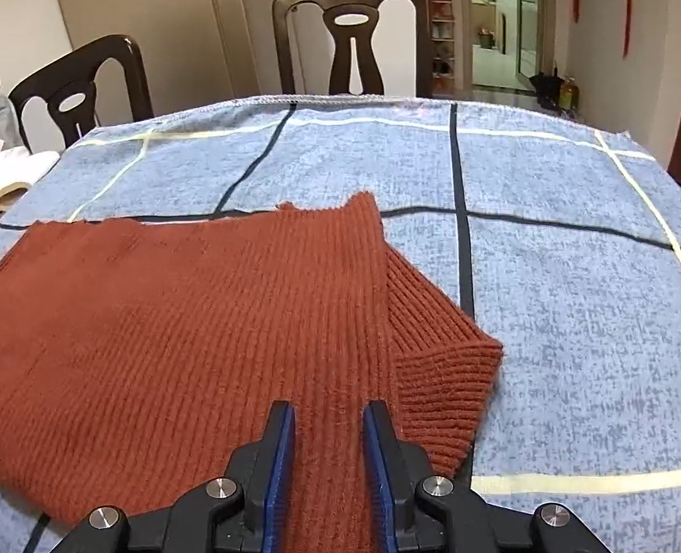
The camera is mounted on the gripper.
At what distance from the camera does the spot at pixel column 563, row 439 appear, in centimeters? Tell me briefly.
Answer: The spot at pixel column 563, row 439 has a depth from the camera of 12.0 cm.
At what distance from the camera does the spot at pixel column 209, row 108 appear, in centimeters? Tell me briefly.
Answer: The spot at pixel column 209, row 108 has a depth from the camera of 39.5 cm.
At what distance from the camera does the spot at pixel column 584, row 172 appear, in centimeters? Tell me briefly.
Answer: The spot at pixel column 584, row 172 has a depth from the camera of 26.6 cm.
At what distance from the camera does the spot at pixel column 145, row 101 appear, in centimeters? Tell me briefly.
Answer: The spot at pixel column 145, row 101 has a depth from the camera of 66.0 cm.
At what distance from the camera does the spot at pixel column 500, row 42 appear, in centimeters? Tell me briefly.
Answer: The spot at pixel column 500, row 42 has a depth from the camera of 383.8 cm.
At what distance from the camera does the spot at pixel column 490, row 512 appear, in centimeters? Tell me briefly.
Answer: The spot at pixel column 490, row 512 has a depth from the camera of 7.0 cm.
